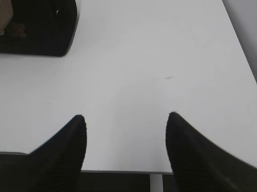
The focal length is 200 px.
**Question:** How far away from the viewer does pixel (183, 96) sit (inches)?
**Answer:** It's about 14.8 inches away.

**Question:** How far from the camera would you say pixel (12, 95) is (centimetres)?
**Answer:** The camera is 37.7 centimetres from pixel (12, 95).

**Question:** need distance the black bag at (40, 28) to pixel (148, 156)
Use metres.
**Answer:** Somewhere around 0.311 metres.

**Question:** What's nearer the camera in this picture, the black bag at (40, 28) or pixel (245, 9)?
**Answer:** The nearer one is the black bag at (40, 28).

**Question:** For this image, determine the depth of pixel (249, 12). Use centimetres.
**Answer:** 52.2 centimetres.

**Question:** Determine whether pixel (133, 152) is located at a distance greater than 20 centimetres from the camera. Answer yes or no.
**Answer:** yes

